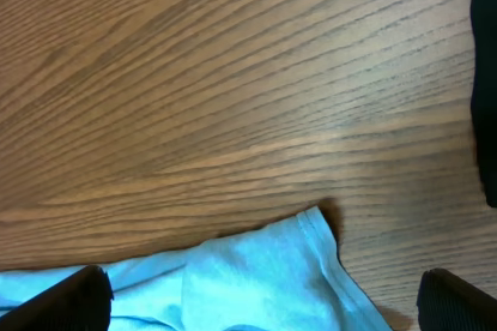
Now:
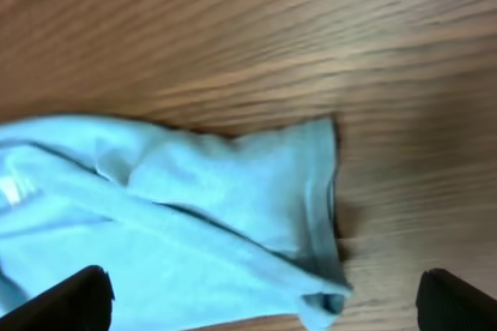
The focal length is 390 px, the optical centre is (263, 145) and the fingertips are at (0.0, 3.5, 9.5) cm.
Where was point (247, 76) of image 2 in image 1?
[242, 157]
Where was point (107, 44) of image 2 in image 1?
[121, 129]
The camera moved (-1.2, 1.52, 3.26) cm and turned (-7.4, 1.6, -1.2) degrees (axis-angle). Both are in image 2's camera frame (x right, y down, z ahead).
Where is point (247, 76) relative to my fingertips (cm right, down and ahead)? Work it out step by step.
In image 1: (242, 157)
Lens distortion: small
With the camera's turn undone = (242, 157) rotated by (7.4, -1.6, 1.2) degrees = (231, 106)
Disparity in y = 106 - 76 = 30 px
Pixels from centre = 106 - 145 = -39 px
Depth = (focal length × move down - pixels from centre × move ahead) / disparity = (390 × 1.52 - (-39) × 3.26) / 30 = (592.8 - (-127.14)) / 30 = 719.94 / 30 = 24.0 cm
Right of the camera = (x - centre x) × depth / focal length = (247 - 263) × 24.0 / 390 = -1.0 cm
Down from the camera = (y - centre y) × depth / focal length = (76 - 145) × 24.0 / 390 = -4.2 cm
From the fingertips = (right, down, depth) - fingertips = (-1.0, -4.2, 24.0) - (0.0, 3.5, 9.5) = (-1.0, -7.7, 14.5) cm
Between the fingers? no
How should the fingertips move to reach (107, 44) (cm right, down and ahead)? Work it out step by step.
In image 1: (121, 129)
Lens distortion: small
With the camera's turn undone = (121, 129) rotated by (7.4, -1.6, 1.2) degrees = (107, 74)
Disparity in y = 74 - 44 = 30 px
Pixels from centre = 74 - 145 = -71 px
Depth = (focal length × move down - pixels from centre × move ahead) / disparity = (390 × 1.52 - (-71) × 3.26) / 30 = (592.8 - (-231.46)) / 30 = 824.26 / 30 = 27.5 cm
Right of the camera = (x - centre x) × depth / focal length = (107 - 263) × 27.5 / 390 = -11.0 cm
Down from the camera = (y - centre y) × depth / focal length = (44 - 145) × 27.5 / 390 = -7.1 cm
From the fingertips = (right, down, depth) - fingertips = (-11.0, -7.1, 27.5) - (0.0, 3.5, 9.5) = (-11.0, -10.6, 18.0) cm
Between the fingers? no
